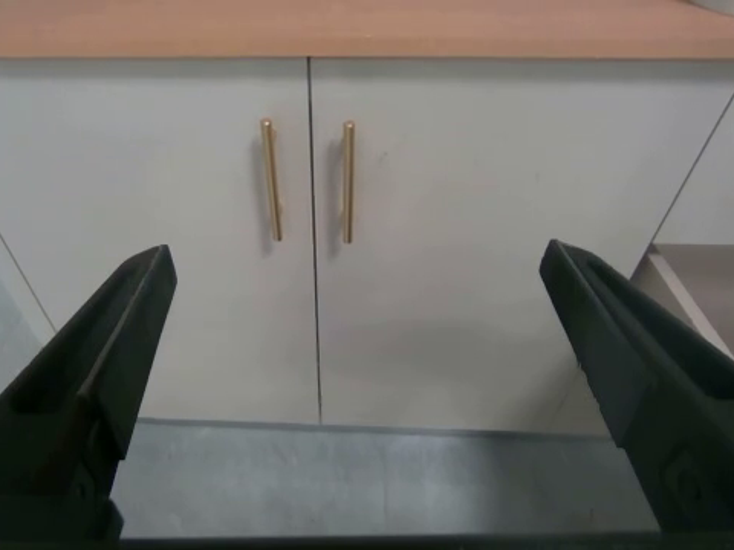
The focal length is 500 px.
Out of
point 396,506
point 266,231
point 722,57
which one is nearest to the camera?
point 722,57

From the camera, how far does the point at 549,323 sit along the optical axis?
61.4 cm

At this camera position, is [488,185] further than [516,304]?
No

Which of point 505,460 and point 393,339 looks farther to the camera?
point 505,460

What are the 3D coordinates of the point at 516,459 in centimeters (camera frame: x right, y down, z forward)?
(26.5, 33.0, 91.3)

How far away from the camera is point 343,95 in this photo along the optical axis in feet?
1.36

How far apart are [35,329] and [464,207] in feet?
1.80

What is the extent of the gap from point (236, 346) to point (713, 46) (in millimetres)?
550

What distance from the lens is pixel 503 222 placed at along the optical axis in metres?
0.51

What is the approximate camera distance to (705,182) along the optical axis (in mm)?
488

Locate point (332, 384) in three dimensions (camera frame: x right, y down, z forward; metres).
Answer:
(-0.047, 0.148, 0.675)

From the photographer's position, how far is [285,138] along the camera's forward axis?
441 mm

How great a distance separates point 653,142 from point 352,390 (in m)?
0.45

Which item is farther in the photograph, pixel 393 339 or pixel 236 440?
pixel 236 440

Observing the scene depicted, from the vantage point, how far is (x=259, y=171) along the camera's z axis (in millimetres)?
463

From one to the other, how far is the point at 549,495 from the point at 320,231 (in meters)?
0.66

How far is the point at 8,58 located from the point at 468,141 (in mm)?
387

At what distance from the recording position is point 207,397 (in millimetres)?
693

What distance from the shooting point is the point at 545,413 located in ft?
2.42

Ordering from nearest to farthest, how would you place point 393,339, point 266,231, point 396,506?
point 266,231 → point 393,339 → point 396,506

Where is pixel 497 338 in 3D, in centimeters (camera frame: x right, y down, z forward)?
(15.8, 7.7, 62.4)

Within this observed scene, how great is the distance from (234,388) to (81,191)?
0.33 meters

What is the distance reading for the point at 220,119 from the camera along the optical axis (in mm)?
427
